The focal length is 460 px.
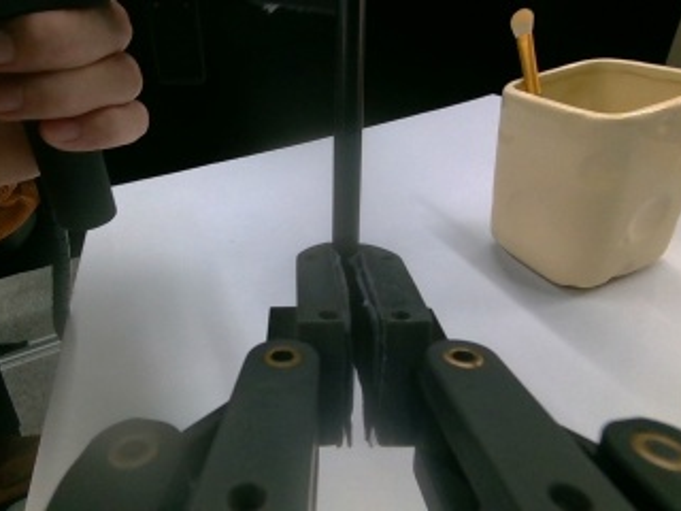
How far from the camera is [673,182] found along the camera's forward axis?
253mm

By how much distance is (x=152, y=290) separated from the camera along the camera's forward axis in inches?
13.06

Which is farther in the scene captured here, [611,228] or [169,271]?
[169,271]

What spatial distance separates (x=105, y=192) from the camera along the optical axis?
0.18 meters

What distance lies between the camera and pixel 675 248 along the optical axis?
0.31 metres

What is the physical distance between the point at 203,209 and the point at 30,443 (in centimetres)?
27.3

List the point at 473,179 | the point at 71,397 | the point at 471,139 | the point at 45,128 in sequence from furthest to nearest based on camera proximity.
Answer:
1. the point at 471,139
2. the point at 473,179
3. the point at 71,397
4. the point at 45,128

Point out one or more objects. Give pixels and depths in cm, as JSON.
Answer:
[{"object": "cup", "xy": [599, 169], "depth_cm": 23.6}, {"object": "pen", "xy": [345, 160], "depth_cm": 8.3}]

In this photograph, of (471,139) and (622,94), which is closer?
(622,94)

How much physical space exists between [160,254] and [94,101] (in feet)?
0.76

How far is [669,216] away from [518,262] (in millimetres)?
84

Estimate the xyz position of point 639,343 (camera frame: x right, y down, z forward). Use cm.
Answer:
(15.4, 4.6, 25.2)

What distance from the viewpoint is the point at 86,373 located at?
0.27 metres

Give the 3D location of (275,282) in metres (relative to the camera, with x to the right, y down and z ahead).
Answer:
(-0.046, 0.019, 0.324)

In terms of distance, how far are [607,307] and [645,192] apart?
0.220 feet

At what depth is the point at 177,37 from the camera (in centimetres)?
15.8

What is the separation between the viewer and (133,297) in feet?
1.07

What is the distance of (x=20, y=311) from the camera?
4.618 ft
